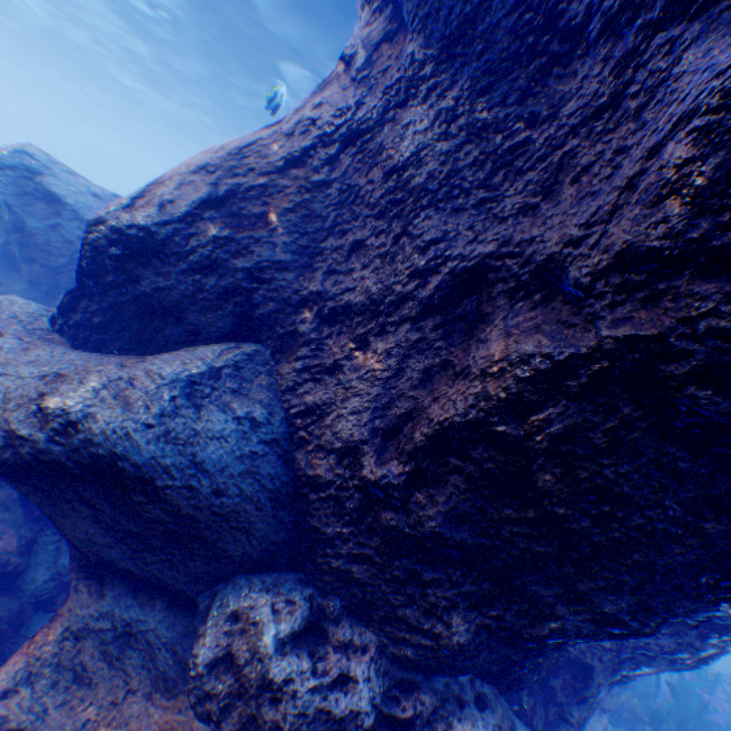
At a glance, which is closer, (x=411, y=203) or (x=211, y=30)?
(x=411, y=203)

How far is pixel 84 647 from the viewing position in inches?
141

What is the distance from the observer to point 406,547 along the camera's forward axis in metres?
3.04

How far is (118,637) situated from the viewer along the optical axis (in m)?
3.63

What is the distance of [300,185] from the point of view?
404 centimetres

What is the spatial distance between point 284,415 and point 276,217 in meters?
1.86

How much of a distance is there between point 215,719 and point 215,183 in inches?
173

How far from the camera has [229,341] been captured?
13.6 ft

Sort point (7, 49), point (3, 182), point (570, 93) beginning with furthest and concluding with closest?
1. point (7, 49)
2. point (3, 182)
3. point (570, 93)

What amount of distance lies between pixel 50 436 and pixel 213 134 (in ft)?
109

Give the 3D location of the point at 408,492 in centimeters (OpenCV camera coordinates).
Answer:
(31, 90, 295)

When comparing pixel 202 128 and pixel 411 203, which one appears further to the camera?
pixel 202 128

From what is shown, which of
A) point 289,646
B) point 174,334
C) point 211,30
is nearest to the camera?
point 289,646

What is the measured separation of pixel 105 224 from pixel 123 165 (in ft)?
307

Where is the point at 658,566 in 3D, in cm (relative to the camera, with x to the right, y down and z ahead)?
(167, 115, 229)

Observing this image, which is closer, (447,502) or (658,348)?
(658,348)

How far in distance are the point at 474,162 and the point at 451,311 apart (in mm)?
1157

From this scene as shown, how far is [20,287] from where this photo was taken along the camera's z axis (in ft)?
27.1

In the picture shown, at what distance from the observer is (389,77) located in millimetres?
3718

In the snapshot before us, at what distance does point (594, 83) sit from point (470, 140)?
2.99ft

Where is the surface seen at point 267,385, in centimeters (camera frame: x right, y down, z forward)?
(-87, 18, 379)

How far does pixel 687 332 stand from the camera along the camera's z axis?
1.85 m

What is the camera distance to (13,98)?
61380 millimetres
